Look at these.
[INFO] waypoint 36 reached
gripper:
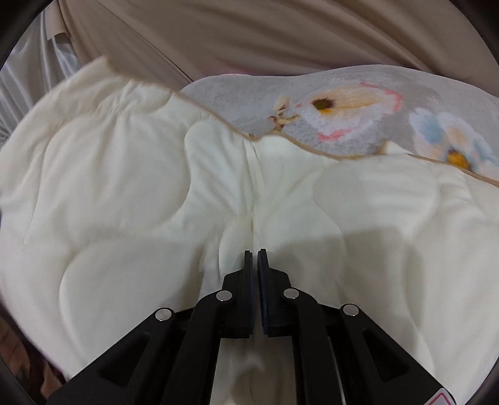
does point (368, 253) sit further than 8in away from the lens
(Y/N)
N
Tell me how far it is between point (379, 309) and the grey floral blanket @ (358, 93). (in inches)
10.5in
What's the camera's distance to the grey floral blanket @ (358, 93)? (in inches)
8.2in
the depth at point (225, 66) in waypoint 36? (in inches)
13.8in
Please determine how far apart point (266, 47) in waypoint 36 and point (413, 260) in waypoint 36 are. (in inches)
16.1in
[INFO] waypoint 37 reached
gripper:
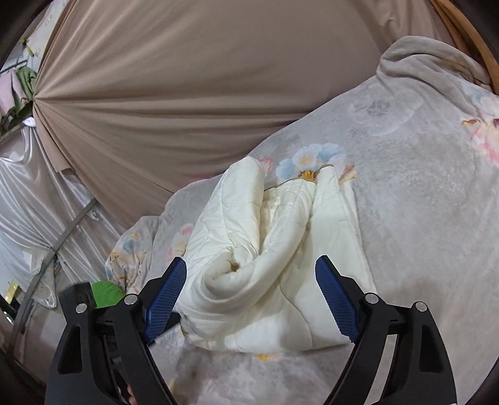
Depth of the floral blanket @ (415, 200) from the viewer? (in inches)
6.6in
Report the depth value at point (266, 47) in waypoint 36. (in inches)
11.1in
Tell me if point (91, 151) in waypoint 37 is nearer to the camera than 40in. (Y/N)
Y
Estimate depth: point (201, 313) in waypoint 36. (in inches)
2.6in
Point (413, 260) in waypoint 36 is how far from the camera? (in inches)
3.6in
